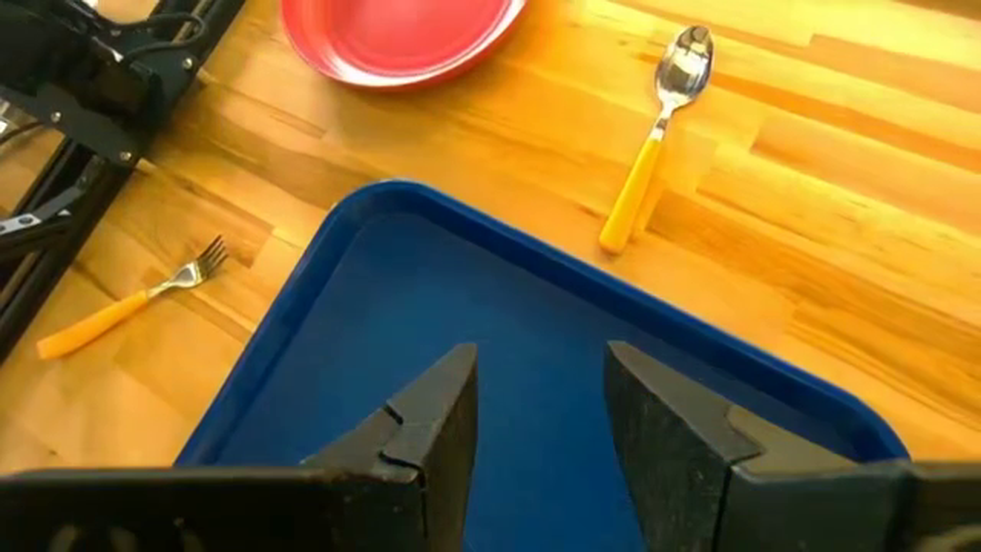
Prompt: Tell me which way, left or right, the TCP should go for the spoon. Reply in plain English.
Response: It's right for the spoon.

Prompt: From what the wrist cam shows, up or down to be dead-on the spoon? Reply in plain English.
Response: Nudge it up.

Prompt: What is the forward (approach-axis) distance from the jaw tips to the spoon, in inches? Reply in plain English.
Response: Roughly 12.8 inches.

